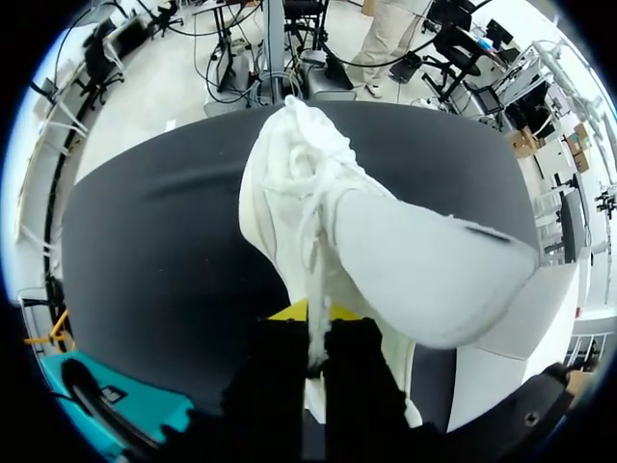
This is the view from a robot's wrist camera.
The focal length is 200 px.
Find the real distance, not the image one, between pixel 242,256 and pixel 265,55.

36.6 in

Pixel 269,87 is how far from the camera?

33.9 in

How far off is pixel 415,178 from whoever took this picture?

10.3 in

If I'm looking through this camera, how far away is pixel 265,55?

25.9 in

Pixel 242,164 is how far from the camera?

9.5 in

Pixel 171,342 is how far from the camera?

7.3 in

